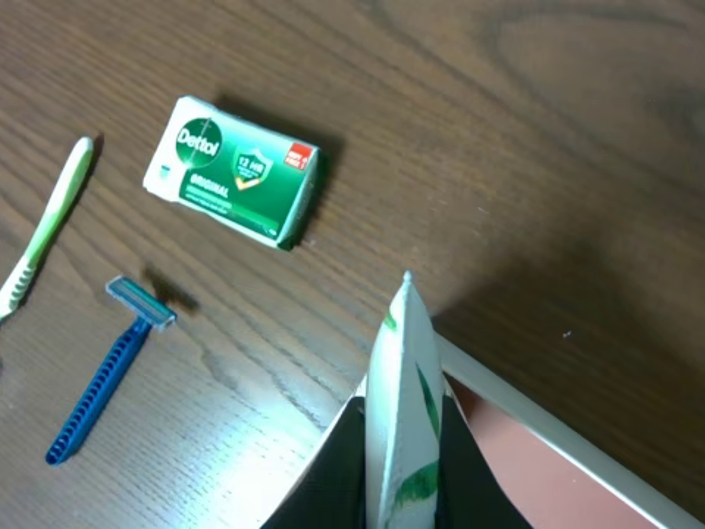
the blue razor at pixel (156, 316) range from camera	25.9 cm
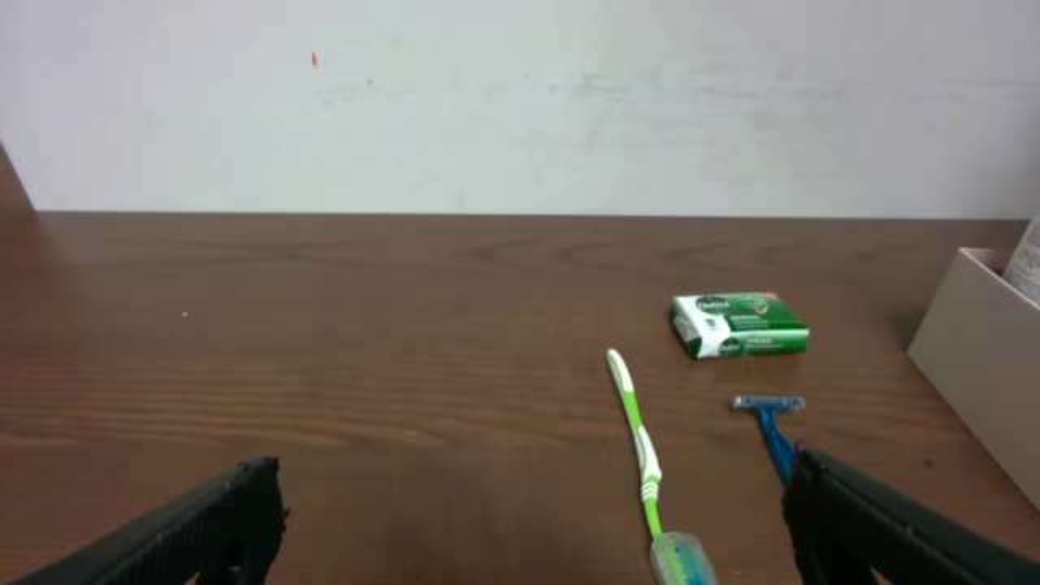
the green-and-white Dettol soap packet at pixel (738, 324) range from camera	38.5 cm
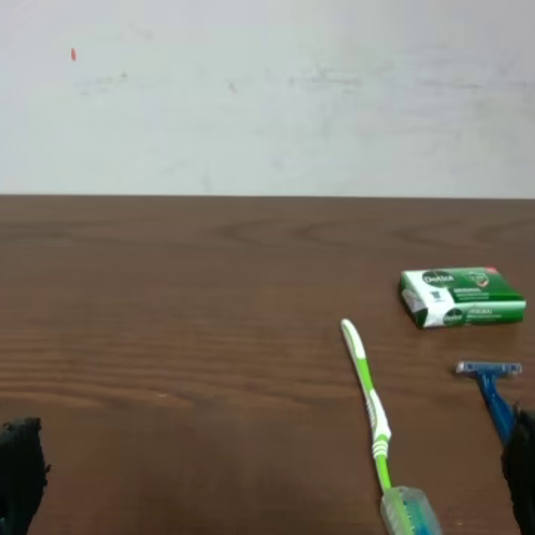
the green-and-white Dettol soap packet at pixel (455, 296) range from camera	38.4 cm
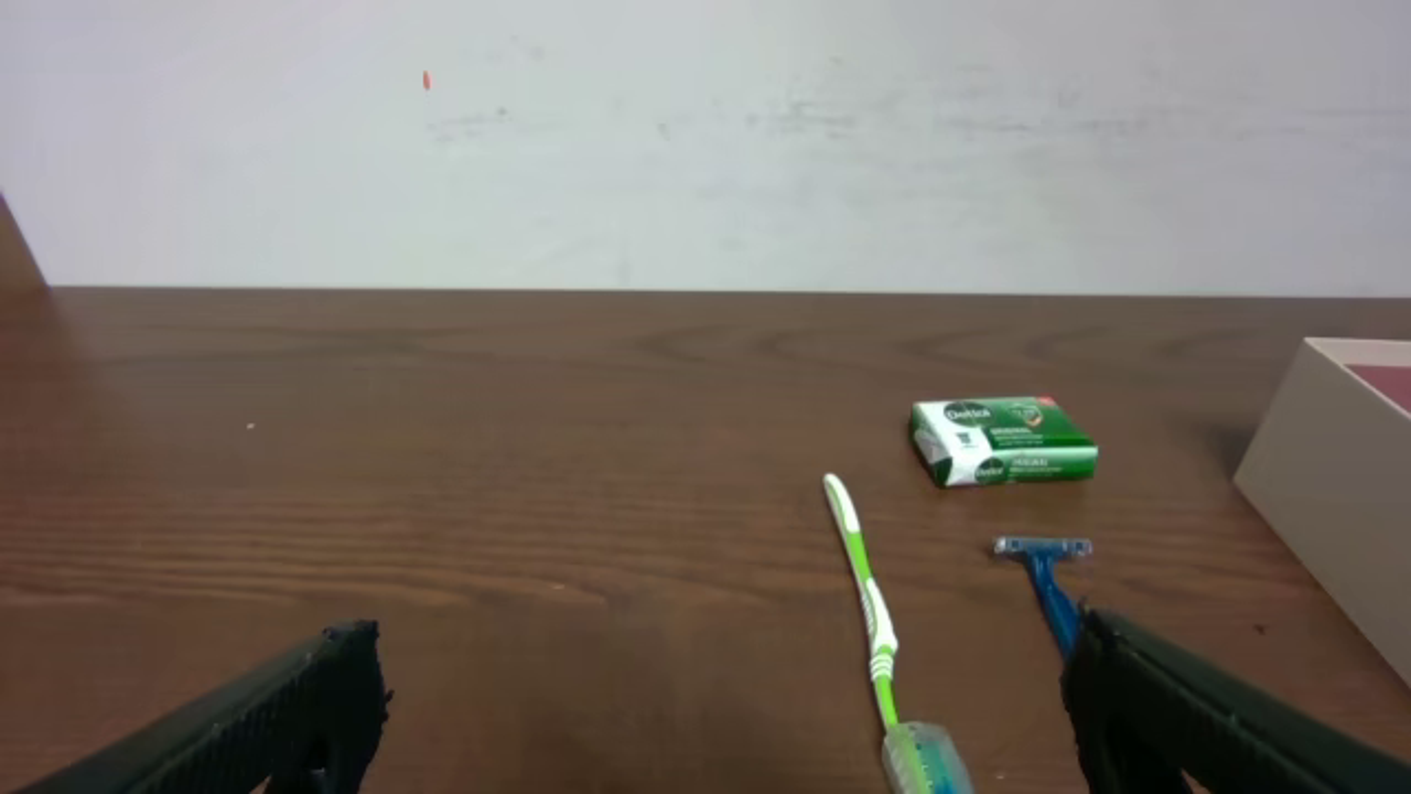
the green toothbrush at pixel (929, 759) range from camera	24.5 cm
